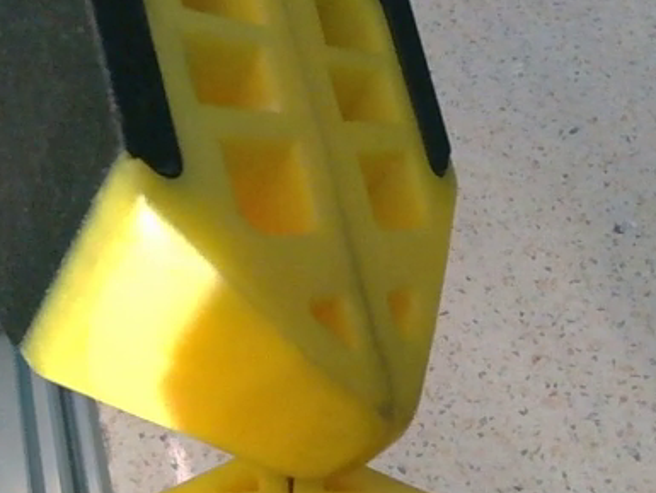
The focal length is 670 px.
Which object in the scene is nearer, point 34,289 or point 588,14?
point 34,289

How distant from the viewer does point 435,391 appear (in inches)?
12.34

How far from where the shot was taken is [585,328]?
310 mm

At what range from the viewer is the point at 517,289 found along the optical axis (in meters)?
0.33

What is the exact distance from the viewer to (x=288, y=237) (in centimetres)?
6.7

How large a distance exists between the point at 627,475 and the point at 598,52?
0.23 meters

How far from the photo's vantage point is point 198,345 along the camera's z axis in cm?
6.3

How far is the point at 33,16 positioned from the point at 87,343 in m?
0.03

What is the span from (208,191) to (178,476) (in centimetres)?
29.6

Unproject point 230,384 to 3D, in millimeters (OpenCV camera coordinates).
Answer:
(-10, 14, 66)

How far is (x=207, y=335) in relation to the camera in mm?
62

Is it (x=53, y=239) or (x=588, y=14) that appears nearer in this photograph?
(x=53, y=239)

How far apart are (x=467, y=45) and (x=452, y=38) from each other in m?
0.01

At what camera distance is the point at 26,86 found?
0.07 meters

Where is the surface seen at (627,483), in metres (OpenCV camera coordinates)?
(0.119, 0.095, 0.275)

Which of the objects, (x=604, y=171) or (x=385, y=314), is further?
(x=604, y=171)

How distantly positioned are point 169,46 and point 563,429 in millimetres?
274

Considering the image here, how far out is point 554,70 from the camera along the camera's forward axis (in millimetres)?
388

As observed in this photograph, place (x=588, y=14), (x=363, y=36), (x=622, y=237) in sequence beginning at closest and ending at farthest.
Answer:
(x=363, y=36) < (x=622, y=237) < (x=588, y=14)

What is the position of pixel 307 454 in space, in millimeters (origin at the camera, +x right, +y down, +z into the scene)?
(-2, 22, 72)

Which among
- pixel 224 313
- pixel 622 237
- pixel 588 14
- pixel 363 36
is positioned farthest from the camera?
pixel 588 14

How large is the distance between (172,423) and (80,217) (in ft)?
0.08

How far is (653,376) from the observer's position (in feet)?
0.96
